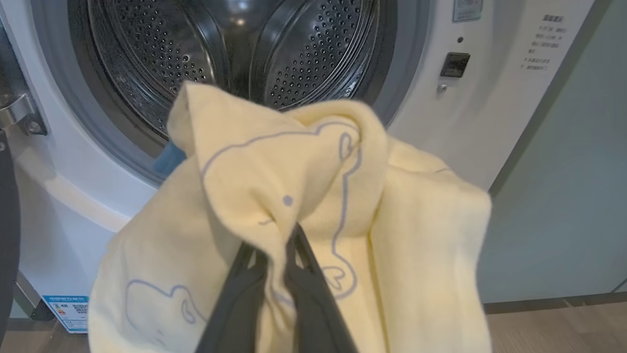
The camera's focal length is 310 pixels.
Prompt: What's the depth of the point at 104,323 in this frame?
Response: about 118 mm

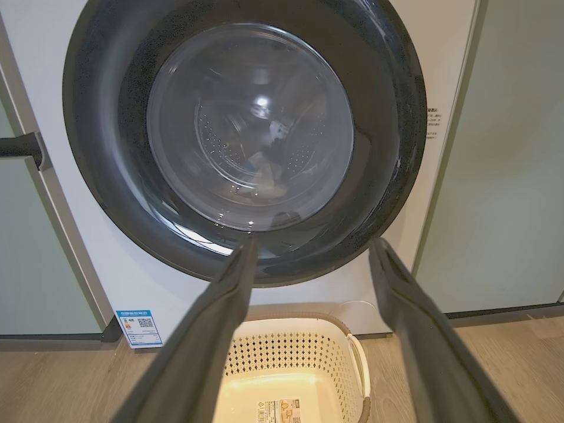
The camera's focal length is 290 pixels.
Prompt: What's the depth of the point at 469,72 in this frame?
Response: about 361 mm

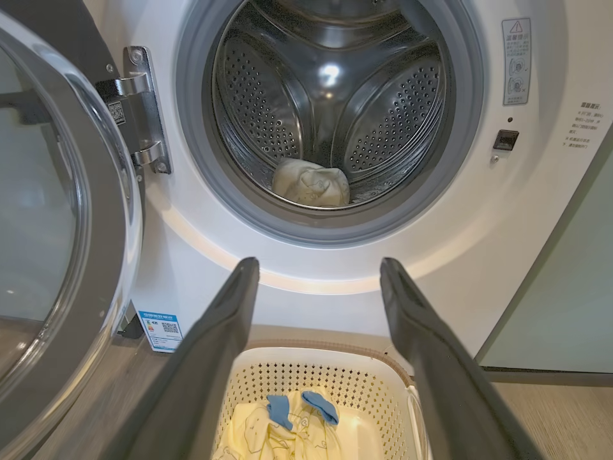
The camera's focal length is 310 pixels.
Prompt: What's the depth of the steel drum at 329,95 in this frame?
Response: about 659 mm

